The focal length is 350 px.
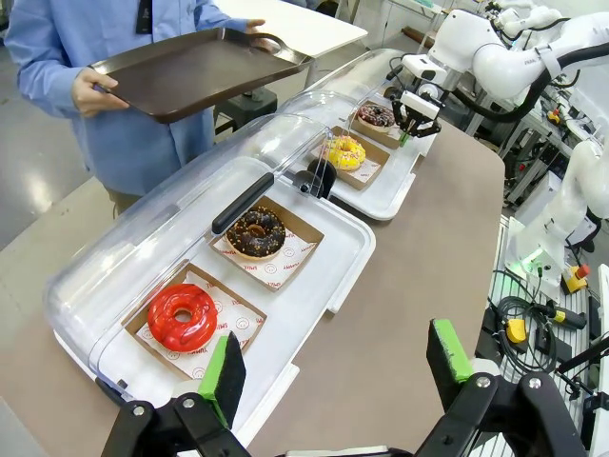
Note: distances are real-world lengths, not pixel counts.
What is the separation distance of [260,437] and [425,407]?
24.1 centimetres

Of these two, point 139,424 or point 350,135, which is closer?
point 139,424

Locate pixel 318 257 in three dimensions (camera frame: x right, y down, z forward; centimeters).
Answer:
(2.3, 3.8, 54.9)

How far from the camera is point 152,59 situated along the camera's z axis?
0.482 metres

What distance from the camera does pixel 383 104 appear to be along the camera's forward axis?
0.881 metres

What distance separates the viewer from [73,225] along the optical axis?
140.6cm

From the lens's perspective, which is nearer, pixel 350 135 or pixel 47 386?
pixel 47 386

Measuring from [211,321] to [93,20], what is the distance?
50.9 cm

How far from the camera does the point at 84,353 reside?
0.235 metres

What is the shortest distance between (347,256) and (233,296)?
0.671 feet

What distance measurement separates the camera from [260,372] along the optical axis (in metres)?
0.418

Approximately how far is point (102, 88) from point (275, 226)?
0.339 m

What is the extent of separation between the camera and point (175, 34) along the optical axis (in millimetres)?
537

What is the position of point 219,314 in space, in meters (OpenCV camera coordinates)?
(-0.113, 0.108, 0.442)

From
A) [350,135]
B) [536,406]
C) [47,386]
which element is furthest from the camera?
[350,135]

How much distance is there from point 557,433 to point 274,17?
162.5cm

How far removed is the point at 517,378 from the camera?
2.096 feet

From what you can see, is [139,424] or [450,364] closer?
[139,424]

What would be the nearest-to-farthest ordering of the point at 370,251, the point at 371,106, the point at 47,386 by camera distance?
the point at 47,386
the point at 370,251
the point at 371,106

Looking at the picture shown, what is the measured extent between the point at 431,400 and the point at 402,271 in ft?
0.737

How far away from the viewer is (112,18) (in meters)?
0.427

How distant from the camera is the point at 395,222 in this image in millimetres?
645

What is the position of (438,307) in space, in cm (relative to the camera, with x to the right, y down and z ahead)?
(22.8, 12.7, 54.8)
